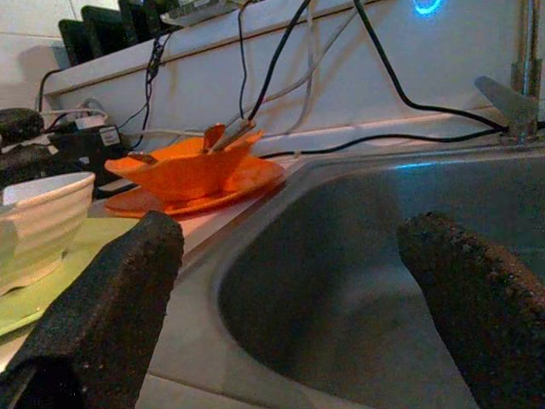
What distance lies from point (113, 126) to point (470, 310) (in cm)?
69.7

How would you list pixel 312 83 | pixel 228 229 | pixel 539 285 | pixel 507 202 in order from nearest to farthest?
1. pixel 539 285
2. pixel 228 229
3. pixel 507 202
4. pixel 312 83

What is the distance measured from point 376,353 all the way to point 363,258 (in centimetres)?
11.3

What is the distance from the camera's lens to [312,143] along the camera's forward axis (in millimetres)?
524

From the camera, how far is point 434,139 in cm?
44.5

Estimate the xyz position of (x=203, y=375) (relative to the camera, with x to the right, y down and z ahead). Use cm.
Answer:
(-2.6, 6.5, 12.7)

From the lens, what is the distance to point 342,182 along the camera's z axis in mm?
404

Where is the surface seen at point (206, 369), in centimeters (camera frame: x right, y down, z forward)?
(-2.5, 6.4, 13.0)

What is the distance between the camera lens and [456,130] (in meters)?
0.432

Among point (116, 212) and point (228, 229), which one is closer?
point (228, 229)

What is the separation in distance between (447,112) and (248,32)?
296 millimetres

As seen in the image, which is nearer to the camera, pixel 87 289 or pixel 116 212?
pixel 87 289

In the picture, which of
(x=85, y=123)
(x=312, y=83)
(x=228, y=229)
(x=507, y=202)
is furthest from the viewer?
(x=85, y=123)

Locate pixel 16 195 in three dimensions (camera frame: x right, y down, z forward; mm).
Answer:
(-220, -5, 292)

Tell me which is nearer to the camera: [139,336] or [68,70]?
[139,336]

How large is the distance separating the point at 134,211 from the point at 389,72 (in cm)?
32.6

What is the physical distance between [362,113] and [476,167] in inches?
6.79

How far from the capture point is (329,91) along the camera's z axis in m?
0.486

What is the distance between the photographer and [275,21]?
0.474 m

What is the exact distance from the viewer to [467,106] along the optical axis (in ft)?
1.375

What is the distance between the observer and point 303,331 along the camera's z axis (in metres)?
0.336

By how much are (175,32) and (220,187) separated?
0.308 meters

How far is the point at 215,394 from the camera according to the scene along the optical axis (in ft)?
0.381
